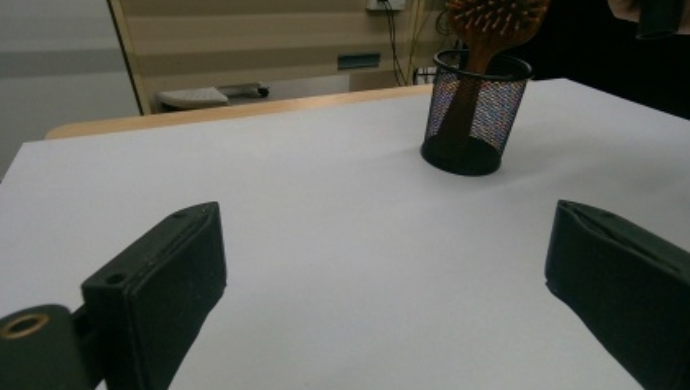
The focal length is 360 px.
The depth at the spot at pixel (x=271, y=59) is 144.2cm.
From the viewpoint of this photo, the cup at (x=476, y=113) is 31.4cm away.
The spot at pixel (x=463, y=204) appears at a camera distance of 30.5cm.
The camera is separated from the spot at pixel (x=377, y=100) by 50.5cm.
Between the spot at pixel (x=190, y=300) and the spot at pixel (x=456, y=54), the one closer to the camera is the spot at pixel (x=190, y=300).
Checking the spot at pixel (x=341, y=167) against the spot at pixel (x=467, y=312), the one with less depth is the spot at pixel (x=467, y=312).
